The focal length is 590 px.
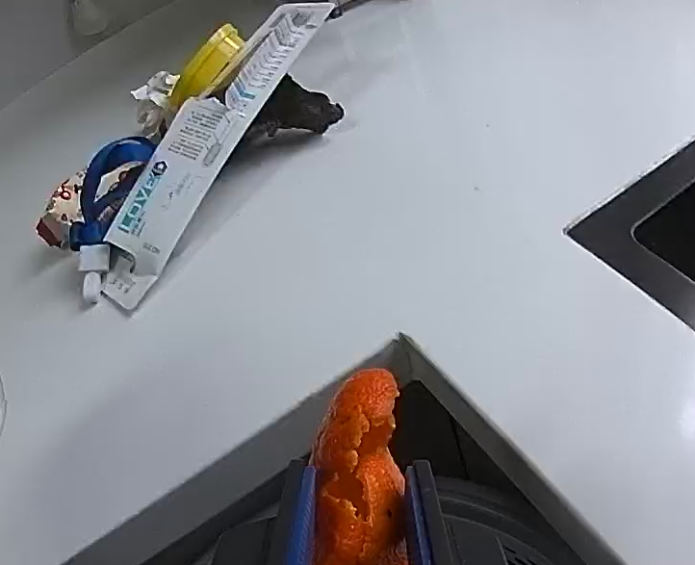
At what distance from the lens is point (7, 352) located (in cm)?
34.1

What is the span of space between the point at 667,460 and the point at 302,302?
0.183 meters

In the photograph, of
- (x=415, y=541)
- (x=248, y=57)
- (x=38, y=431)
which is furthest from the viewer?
(x=248, y=57)

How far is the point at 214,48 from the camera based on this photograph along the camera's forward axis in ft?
1.214

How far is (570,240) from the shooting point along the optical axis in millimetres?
272

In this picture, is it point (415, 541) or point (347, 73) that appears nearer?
point (415, 541)

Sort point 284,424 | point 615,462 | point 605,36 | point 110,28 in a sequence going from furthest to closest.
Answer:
1. point 110,28
2. point 605,36
3. point 284,424
4. point 615,462

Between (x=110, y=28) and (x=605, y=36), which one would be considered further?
(x=110, y=28)

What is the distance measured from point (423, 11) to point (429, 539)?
0.514 metres

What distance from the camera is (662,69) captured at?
1.166 feet

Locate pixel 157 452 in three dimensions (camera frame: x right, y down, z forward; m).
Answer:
(-0.088, 0.077, 0.254)

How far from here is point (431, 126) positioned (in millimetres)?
368

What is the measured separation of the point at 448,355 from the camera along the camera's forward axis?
0.247m

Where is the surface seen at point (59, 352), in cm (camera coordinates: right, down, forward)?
(-17.3, 3.9, 32.3)

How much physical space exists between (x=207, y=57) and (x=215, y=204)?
0.101 metres

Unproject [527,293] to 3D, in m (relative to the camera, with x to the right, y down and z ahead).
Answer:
(0.081, 0.004, 0.257)

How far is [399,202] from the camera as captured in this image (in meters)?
0.324

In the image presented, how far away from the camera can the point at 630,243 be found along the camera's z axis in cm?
26.1

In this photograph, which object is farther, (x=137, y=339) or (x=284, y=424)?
(x=137, y=339)

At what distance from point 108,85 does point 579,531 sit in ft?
2.118

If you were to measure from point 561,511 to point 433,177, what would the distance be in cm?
19.9

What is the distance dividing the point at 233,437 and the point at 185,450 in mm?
24

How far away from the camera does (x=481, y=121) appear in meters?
0.357
